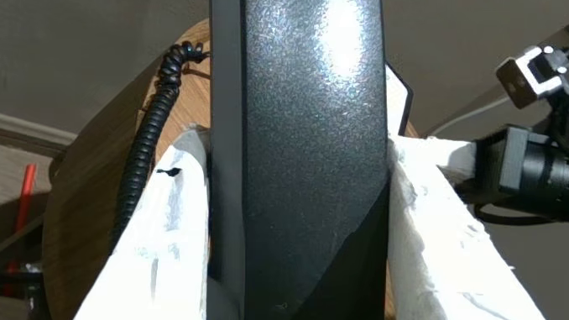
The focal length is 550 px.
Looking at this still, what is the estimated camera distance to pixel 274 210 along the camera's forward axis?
0.094 m

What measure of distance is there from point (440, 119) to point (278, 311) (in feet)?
2.994

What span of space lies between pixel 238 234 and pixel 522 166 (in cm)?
36.8

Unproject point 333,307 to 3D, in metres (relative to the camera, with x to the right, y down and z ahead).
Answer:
(0.009, 0.026, 0.096)

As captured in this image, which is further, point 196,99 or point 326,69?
point 196,99

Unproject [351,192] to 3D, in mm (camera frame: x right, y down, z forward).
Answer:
(12, 6, 98)

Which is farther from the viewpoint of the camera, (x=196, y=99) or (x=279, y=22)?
(x=196, y=99)

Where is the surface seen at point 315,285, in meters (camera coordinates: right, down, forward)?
(0.005, 0.022, 0.095)

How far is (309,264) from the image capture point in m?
0.095

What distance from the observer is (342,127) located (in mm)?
98

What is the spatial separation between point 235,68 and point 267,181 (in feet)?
0.069

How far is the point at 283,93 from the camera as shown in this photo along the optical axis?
96 millimetres

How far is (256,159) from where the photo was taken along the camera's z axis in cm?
9.5

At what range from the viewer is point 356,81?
10.0 cm

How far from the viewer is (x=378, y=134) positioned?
0.329 feet

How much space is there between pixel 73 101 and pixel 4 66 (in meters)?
0.111

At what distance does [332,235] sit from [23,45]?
666 mm

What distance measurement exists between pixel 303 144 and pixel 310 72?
0.043 ft

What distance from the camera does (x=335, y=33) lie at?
100mm

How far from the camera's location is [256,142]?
95mm
